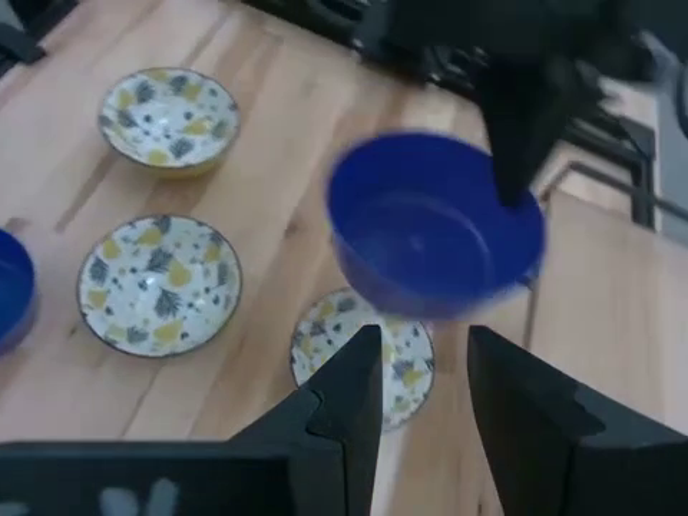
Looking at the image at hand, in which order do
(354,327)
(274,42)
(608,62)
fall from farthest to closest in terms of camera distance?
(274,42) → (354,327) → (608,62)

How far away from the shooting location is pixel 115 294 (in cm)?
39.8

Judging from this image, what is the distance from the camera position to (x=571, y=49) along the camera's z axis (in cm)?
20.2

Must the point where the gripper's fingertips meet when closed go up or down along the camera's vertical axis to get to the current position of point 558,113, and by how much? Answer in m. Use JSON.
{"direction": "up", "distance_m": 0.089}

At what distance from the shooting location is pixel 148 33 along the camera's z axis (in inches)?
22.08

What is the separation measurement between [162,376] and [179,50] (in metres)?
0.38

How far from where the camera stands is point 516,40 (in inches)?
7.24

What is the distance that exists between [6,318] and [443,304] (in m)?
0.37

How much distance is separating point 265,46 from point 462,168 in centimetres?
42.1

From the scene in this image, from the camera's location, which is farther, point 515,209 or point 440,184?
point 440,184

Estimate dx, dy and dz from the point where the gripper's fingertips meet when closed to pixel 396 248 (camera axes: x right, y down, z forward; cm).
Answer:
(1.1, -2.4, 15.5)

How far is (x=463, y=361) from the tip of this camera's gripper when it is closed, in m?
0.37

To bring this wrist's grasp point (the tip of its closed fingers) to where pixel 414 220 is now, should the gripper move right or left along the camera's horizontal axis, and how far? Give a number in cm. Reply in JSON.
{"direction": "right", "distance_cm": 2.4}

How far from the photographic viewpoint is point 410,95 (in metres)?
0.60

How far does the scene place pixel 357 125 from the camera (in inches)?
22.15

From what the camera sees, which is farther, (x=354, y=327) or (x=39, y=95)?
(x=39, y=95)

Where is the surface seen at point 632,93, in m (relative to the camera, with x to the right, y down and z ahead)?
(0.452, -0.257, 0.690)

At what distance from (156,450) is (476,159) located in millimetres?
251

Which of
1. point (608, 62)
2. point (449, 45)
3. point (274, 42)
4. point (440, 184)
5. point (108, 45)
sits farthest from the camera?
point (274, 42)

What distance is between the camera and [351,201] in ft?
0.87

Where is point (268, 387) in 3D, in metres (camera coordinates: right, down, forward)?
(-0.064, 0.112, 0.408)

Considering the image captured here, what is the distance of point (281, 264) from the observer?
0.46m

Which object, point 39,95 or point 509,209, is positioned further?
point 39,95

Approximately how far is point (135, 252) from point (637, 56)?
1.258 ft

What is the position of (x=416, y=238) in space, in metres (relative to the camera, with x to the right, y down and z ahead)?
(0.042, -0.011, 0.268)

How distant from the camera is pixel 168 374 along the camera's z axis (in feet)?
1.31

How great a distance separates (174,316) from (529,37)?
0.35m
